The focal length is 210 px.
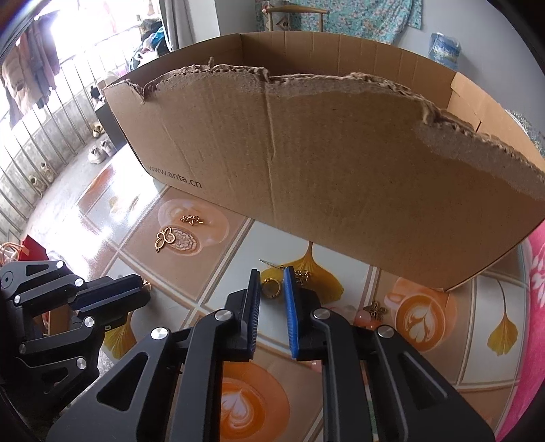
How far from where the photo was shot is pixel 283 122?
7.4 cm

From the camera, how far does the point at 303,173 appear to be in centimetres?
9.3

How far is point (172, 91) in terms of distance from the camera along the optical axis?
7.9 centimetres

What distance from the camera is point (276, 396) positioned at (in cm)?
9.1

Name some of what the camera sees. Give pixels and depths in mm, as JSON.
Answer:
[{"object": "bronze flower charm", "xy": [375, 310], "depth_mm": 115}, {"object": "thin gold pin", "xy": [269, 262], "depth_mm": 140}, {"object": "gold butterfly pendant", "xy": [164, 238], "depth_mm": 157}, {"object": "small gold charm", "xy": [302, 275], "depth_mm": 134}]

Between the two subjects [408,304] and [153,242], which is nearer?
[408,304]

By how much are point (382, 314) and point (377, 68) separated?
26.0 centimetres

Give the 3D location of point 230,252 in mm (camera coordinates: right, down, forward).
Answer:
(-29, 19, 147)

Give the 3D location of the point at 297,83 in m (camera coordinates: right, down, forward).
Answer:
(0.009, -0.047, 0.057)

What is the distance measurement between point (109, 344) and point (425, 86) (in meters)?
0.402

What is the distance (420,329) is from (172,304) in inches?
6.77

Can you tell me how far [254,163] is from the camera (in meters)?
0.103

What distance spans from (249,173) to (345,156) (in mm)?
56

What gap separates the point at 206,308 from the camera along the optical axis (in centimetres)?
12.5

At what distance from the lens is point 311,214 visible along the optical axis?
0.385 feet

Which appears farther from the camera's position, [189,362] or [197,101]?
[197,101]

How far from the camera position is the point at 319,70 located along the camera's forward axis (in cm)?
21.5

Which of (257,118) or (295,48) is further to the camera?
(295,48)
